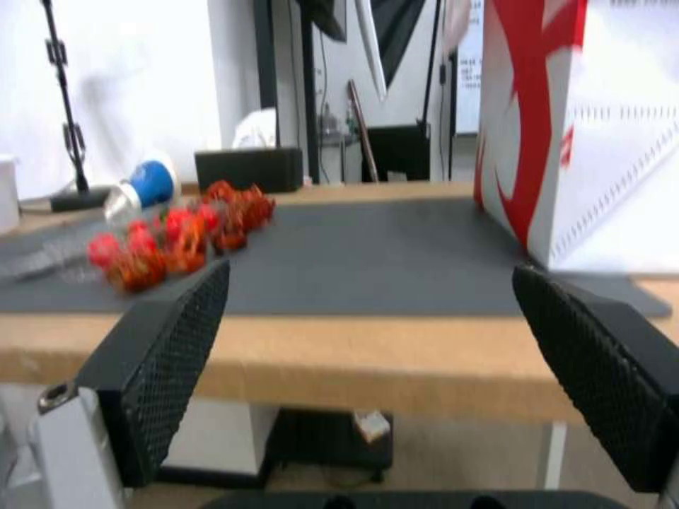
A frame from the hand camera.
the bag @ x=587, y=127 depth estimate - 0.256 m
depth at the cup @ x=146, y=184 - 0.616 m
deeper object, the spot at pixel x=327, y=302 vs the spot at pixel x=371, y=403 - the spot at pixel x=327, y=302
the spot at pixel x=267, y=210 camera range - 0.524 m
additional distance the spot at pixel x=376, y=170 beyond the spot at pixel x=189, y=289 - 2.752 m
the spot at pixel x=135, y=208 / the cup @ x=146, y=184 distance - 0.042 m
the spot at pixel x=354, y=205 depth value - 0.594 m
